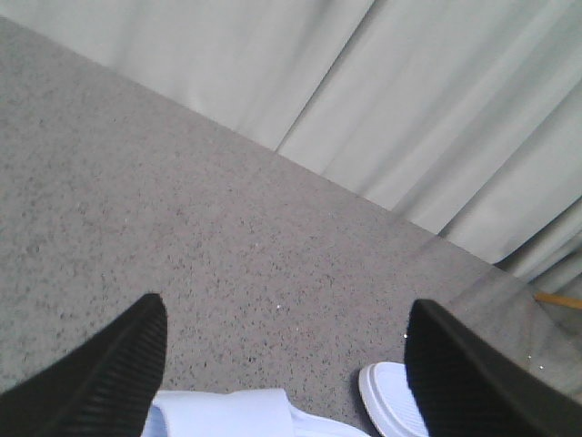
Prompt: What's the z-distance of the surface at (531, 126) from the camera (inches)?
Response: 29.3 inches

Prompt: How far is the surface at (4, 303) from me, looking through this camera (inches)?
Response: 11.0 inches

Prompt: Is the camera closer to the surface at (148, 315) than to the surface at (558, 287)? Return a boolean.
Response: true

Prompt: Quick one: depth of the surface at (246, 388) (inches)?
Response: 13.6 inches

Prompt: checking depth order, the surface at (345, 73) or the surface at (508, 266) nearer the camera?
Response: the surface at (345, 73)

